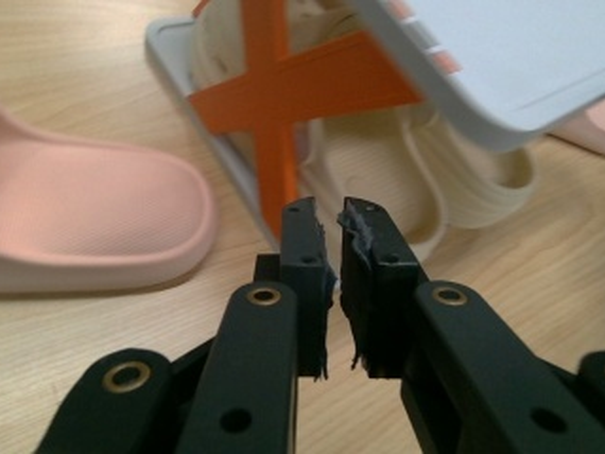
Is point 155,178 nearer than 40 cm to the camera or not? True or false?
true

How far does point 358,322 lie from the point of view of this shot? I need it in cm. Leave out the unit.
8.8

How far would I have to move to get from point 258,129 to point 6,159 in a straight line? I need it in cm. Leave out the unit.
14.0

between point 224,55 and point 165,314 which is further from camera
point 224,55

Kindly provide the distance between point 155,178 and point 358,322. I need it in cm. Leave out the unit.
19.3

